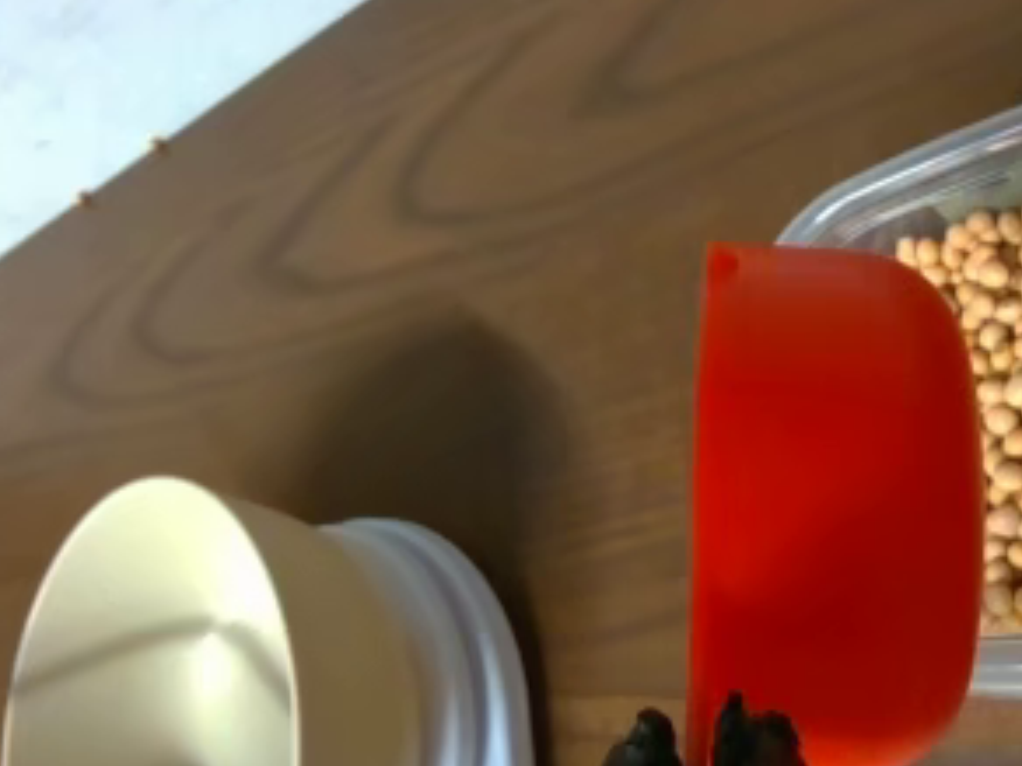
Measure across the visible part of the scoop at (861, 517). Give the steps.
Physical span ≈ 2.9 cm
Opposite edges: (693, 513), (980, 521)
Apparent span = sqrt((980 - 693)^2 + (521 - 513)^2) = 287 px
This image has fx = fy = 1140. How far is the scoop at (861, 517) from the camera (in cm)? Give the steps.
Distance from the camera = focal length * physical span / apparent span = 1140 * 2.9 / 287 = 11.5 cm
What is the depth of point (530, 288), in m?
0.418
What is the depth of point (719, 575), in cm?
10.5
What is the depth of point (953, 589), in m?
0.110
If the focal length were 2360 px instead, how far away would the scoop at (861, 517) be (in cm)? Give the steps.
Distance from the camera = focal length * physical span / apparent span = 2360 * 2.9 / 287 = 23.8 cm
